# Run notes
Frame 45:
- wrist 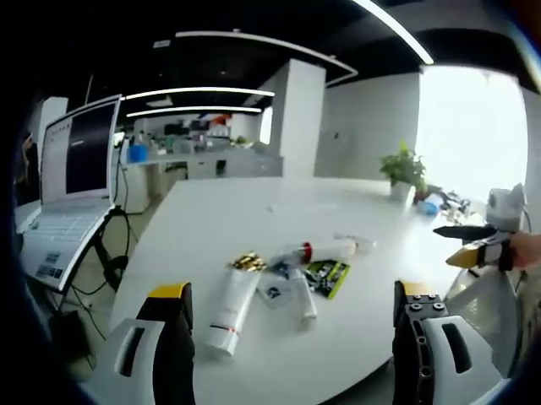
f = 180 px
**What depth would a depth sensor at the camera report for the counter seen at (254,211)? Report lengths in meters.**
Relative to the camera, the counter seen at (254,211) sits at a depth of 0.64 m.

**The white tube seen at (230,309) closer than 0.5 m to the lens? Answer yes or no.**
Yes.

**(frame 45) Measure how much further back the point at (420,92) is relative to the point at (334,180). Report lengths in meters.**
Depth-wise, the point at (420,92) exceeds the point at (334,180) by 0.26 m.

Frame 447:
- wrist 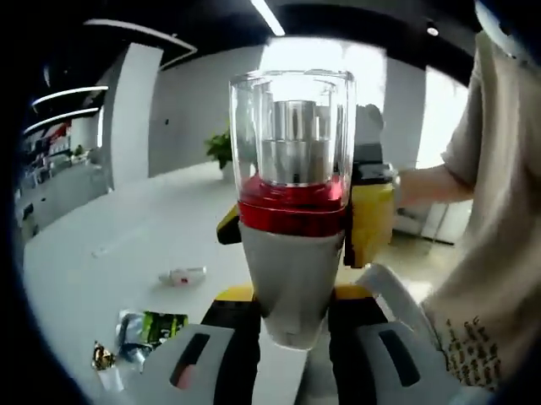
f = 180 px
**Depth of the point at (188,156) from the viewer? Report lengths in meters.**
The point at (188,156) appears at a camera distance of 2.52 m.

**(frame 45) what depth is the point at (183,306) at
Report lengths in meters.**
From the lens, the point at (183,306) is about 0.07 m away.

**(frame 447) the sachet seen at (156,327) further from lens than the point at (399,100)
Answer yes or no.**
No.

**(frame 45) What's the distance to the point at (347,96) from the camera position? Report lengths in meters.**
The camera's distance to the point at (347,96) comes out to 2.83 m.

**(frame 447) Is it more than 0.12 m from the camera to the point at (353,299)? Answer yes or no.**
No.

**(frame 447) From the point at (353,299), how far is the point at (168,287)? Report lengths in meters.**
The vector from the point at (353,299) to the point at (168,287) has a length of 0.37 m.

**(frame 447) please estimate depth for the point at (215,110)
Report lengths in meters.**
The distance between the lens and the point at (215,110) is 2.20 m.

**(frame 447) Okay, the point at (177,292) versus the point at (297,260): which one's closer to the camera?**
Checking the point at (177,292) against the point at (297,260), the one with less depth is the point at (297,260).

